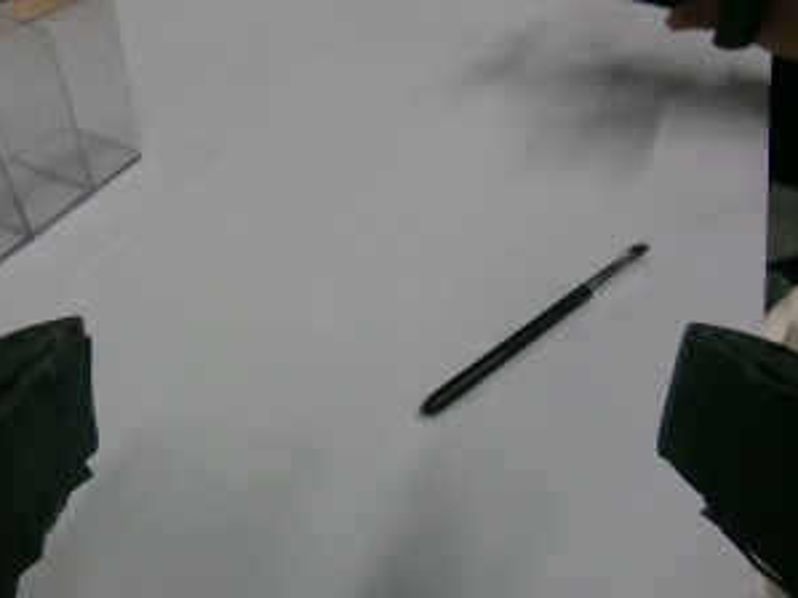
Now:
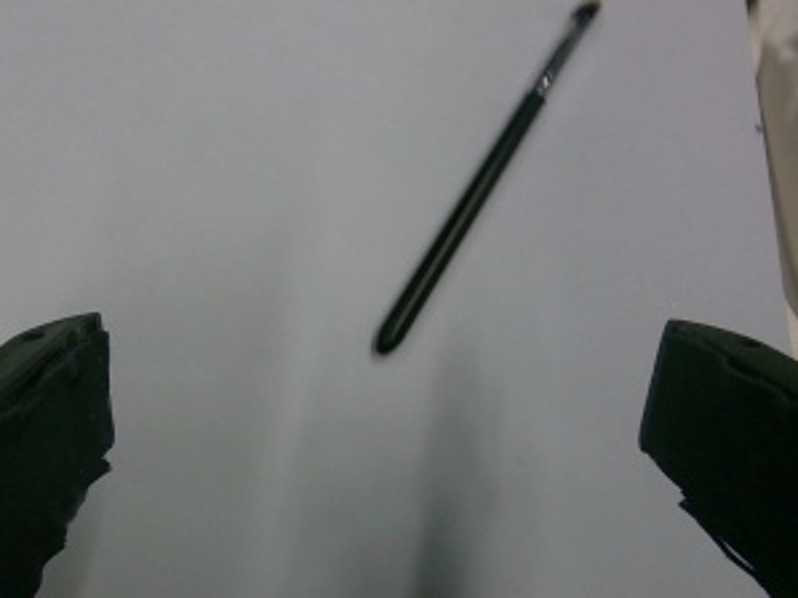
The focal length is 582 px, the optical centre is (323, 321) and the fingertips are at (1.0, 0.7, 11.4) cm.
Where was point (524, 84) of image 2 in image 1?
[579, 282]
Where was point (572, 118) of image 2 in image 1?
[611, 312]
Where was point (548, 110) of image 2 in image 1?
[594, 303]
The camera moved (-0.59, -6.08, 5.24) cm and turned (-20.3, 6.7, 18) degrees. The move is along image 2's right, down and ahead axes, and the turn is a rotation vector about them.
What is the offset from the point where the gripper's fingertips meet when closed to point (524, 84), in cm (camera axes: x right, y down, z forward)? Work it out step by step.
Match in image 1: (579, 282)
Lens distortion: small
Corrected for the turn = (579, 282) rotated by (20.3, -6.7, -18) degrees = (466, -6)
Disparity in y = -6 - 84 = -90 px
Pixels from centre = -6 - 321 = -327 px
Depth = (focal length * move down - pixels from centre * move ahead) / disparity = (582 * (-6.08) - (-327) * 5.24) / (-90) = (-3538.56 - (-1713.48)) / (-90) = -1825.08 / (-90) = 20.3 cm
Right of the camera = (x - centre x) * depth / focal length = (524 - 323) * 20.3 / 582 = 7.0 cm
Down from the camera = (y - centre y) * depth / focal length = (84 - 321) * 20.3 / 582 = -8.3 cm
Offset = (right, down, depth) - fingertips = (7.0, -8.3, 20.3) - (1.0, 0.7, 11.4) = (6.0, -9.0, 8.9) cm
Between the fingers? no
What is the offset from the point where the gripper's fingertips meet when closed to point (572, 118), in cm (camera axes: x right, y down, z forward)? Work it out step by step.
Match in image 1: (611, 312)
Lens distortion: small
Corrected for the turn = (611, 312) rotated by (20.3, -6.7, -18) degrees = (504, 19)
Disparity in y = 19 - 118 = -99 px
Pixels from centre = 19 - 321 = -302 px
Depth = (focal length * move down - pixels from centre * move ahead) / disparity = (582 * (-6.08) - (-302) * 5.24) / (-99) = (-3538.56 - (-1582.48)) / (-99) = -1956.08 / (-99) = 19.8 cm
Right of the camera = (x - centre x) * depth / focal length = (572 - 323) * 19.8 / 582 = 8.5 cm
Down from the camera = (y - centre y) * depth / focal length = (118 - 321) * 19.8 / 582 = -6.9 cm
Offset = (right, down, depth) - fingertips = (8.5, -6.9, 19.8) - (1.0, 0.7, 11.4) = (7.5, -7.6, 8.4) cm
Between the fingers? no
